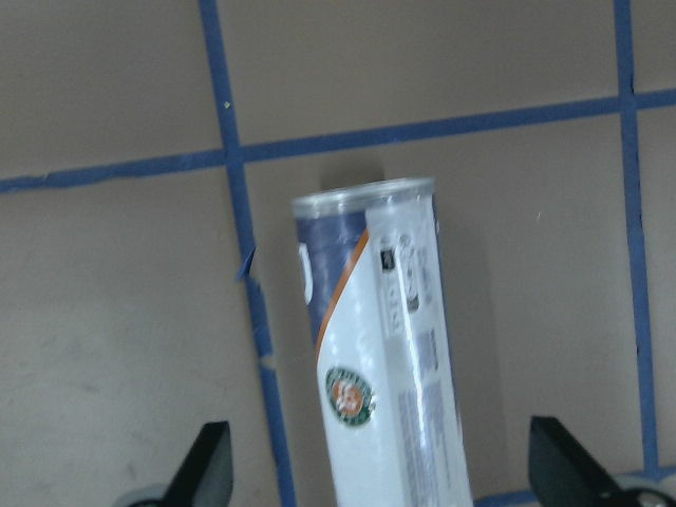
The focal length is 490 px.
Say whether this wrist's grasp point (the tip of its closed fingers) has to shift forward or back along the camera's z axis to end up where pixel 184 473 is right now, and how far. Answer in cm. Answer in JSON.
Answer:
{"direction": "back", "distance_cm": 4.3}

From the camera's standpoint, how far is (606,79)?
0.288 m

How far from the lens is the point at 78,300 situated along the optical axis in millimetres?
290

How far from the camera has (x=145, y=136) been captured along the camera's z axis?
0.917ft

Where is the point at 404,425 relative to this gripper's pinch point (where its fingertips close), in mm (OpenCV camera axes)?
(18, 24, 74)

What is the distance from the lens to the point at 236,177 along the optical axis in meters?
0.285

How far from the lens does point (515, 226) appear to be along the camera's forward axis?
0.296m

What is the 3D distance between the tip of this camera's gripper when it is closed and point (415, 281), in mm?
85

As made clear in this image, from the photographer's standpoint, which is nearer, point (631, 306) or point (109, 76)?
point (109, 76)

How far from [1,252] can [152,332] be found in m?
0.098

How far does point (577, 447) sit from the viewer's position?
12.5 cm

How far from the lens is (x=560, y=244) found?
0.299 metres

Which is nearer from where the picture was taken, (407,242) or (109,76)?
(407,242)

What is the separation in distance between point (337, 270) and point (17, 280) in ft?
0.652

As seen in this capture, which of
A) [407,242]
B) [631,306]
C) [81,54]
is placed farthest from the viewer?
[631,306]

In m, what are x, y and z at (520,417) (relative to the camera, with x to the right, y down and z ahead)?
(0.112, 0.107, 0.311)

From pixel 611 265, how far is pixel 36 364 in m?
0.356

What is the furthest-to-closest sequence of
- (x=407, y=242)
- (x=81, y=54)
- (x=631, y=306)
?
(x=631, y=306)
(x=81, y=54)
(x=407, y=242)

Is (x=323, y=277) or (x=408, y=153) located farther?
(x=408, y=153)

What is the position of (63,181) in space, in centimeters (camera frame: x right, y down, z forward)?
(-16.1, -4.0, 28.0)

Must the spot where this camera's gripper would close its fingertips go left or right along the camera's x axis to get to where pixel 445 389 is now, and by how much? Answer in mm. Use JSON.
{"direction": "right", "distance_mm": 39}

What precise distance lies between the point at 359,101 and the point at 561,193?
5.25 inches

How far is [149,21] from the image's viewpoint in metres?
0.272

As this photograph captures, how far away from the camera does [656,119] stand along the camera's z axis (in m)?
0.291

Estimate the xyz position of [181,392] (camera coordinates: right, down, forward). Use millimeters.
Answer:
(-100, 87, 300)

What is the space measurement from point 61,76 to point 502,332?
0.299 metres

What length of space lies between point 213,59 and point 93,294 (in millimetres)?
154
